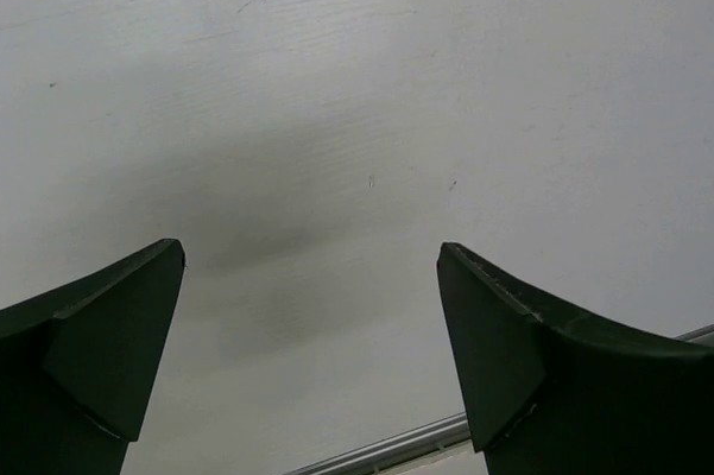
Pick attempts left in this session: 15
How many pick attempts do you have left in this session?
15 pick attempts
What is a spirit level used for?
A spirit level is used to check whether a surface is perfectly horizontal or vertical.
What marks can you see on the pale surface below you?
It has small dark specks and faint scratches on it.
does the rail @ <393, 450> fall within 10 cm of gripper tips
no
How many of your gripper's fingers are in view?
Two of my gripper's fingers are in view.
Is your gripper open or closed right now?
Open
